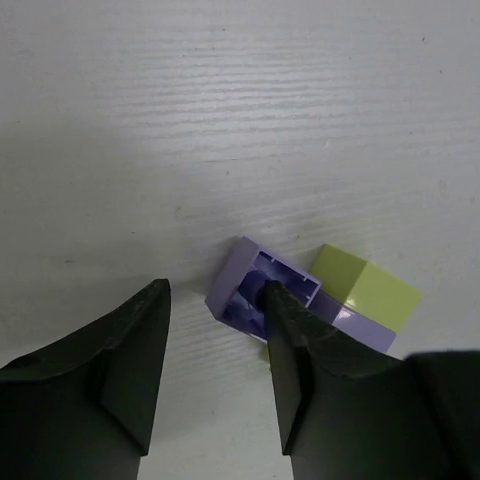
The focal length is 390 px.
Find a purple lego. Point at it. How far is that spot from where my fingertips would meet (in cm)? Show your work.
Where the fingertips would meet: at (214, 288), depth ≈ 14.9 cm
Purple lego: at (350, 322), depth ≈ 15.0 cm
Ahead = object depth - fingertip depth = 15.0 - 14.9 = 0.1 cm
Right of the fingertips ≈ 5.2 cm
Down from the fingertips ≈ 1.3 cm
Total distance = √(ahead² + right² + down²) = √(0.1² + 5.2² + 1.3²) = 5.4 cm
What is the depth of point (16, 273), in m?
0.140
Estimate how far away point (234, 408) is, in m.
0.180
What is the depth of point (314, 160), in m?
0.163
